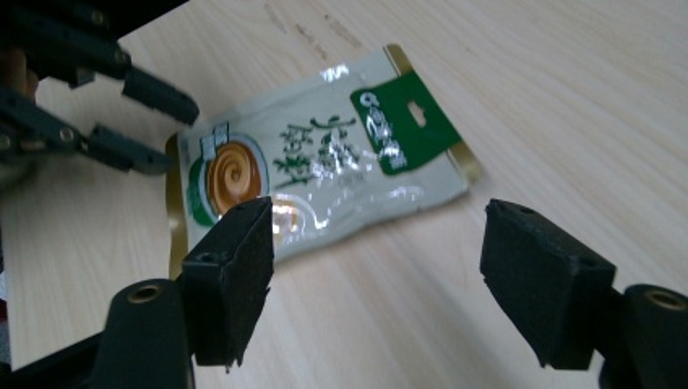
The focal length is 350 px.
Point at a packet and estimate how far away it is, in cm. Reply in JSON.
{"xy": [343, 145], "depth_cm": 22.1}
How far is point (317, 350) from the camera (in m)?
0.177
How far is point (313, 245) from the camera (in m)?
0.202
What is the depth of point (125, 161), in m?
0.189
